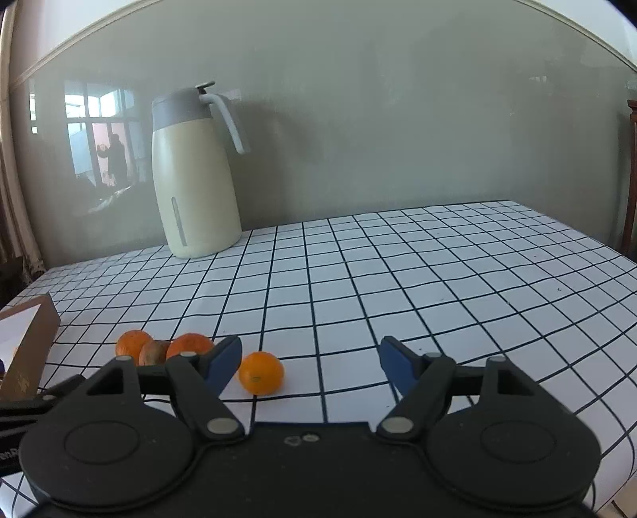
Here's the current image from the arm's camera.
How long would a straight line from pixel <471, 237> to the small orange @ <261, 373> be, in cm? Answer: approx. 35.9 cm
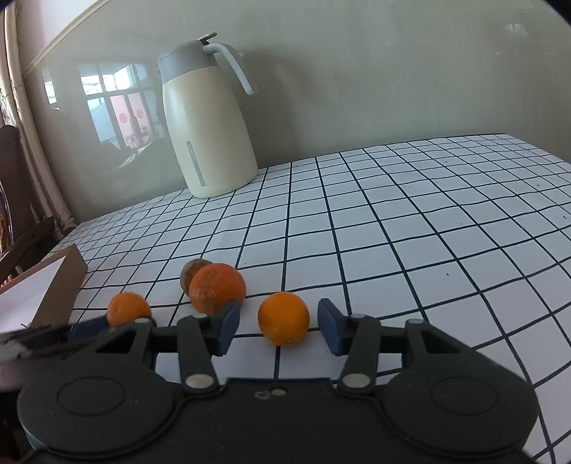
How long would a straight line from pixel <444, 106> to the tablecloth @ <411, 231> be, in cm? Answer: approx. 41.1 cm
